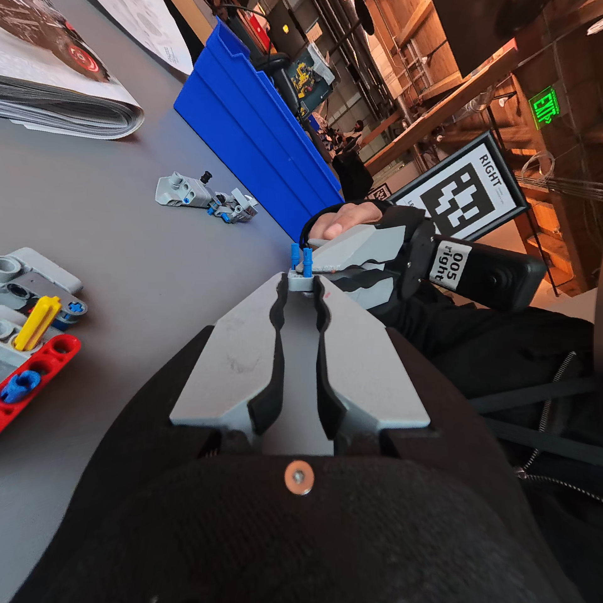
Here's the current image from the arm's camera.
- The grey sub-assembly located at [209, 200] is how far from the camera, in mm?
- 238 millimeters
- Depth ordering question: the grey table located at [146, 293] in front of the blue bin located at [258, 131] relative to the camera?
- yes
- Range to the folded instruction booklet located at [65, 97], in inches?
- 5.8 inches
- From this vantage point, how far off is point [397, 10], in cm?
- 470.3 centimeters
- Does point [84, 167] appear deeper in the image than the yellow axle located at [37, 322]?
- yes
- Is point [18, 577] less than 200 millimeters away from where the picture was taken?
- yes
